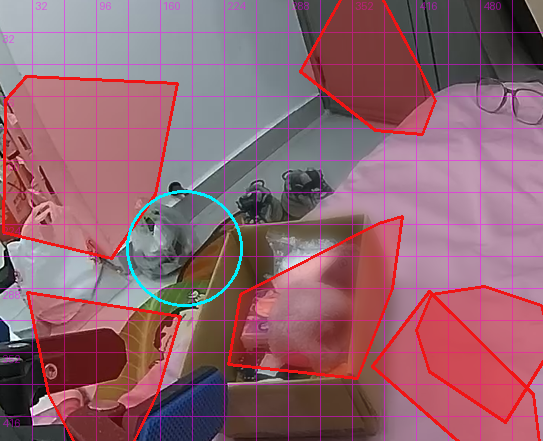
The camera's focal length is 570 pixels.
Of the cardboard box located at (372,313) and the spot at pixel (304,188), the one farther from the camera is the spot at pixel (304,188).
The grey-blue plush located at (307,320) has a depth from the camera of 49.4 cm.
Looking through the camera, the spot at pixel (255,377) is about 54.9 cm away.
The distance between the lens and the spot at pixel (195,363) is 50.9 cm.
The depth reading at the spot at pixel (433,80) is 163.5 cm.
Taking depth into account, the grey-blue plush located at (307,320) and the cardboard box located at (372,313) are 6.4 cm apart.
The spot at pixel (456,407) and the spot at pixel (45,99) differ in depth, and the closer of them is the spot at pixel (456,407).
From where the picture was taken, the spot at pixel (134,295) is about 158.6 cm away.
